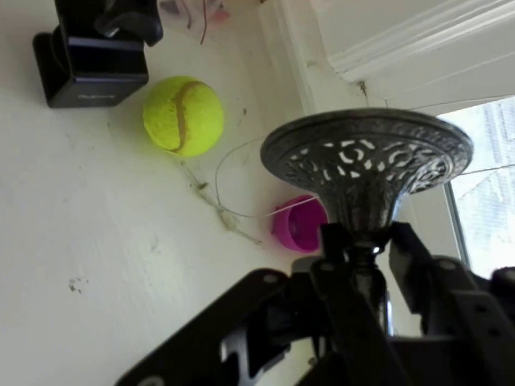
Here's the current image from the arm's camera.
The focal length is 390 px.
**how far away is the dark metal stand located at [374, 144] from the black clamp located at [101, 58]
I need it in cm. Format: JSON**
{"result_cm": 19}

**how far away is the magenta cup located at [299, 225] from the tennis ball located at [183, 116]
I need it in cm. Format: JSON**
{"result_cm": 18}

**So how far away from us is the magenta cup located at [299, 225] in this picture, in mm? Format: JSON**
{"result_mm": 424}

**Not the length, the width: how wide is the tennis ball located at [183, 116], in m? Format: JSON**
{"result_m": 0.06}

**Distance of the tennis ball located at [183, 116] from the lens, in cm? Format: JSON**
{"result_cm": 30}

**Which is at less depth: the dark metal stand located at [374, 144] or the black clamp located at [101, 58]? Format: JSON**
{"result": "dark metal stand"}

